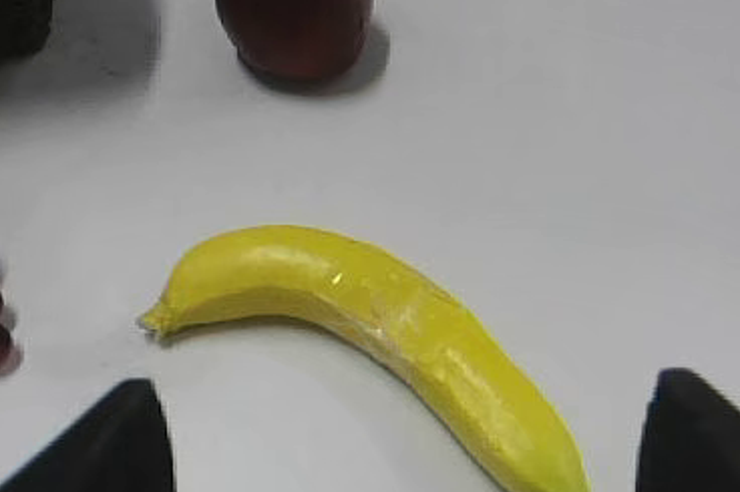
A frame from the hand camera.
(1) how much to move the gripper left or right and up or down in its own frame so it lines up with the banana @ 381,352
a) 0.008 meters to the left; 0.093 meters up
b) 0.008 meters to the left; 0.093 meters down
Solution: b
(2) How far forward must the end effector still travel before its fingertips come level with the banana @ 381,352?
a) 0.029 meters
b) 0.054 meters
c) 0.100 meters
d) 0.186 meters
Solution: d
